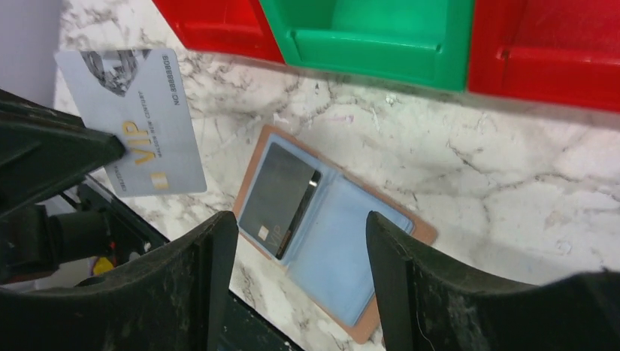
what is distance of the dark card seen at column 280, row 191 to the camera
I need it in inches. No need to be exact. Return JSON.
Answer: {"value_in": 11}
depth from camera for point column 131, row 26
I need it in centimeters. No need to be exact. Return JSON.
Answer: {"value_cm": 40}
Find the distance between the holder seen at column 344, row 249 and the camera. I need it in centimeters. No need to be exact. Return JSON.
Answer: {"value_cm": 24}
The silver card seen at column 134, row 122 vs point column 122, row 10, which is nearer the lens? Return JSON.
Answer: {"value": "silver card seen at column 134, row 122"}
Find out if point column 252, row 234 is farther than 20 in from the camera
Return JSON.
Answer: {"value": false}
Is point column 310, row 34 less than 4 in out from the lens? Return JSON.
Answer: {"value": false}
